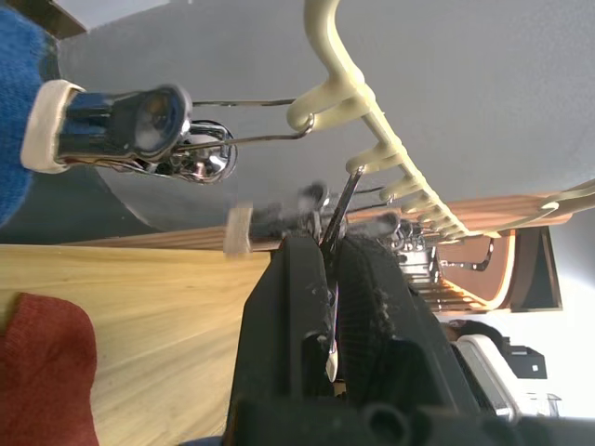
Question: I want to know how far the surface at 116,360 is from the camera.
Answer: About 30.6 cm from the camera.

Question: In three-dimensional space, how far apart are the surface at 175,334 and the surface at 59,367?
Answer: Roughly 12.9 cm.

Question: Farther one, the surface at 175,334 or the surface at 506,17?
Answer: The surface at 506,17 is further.

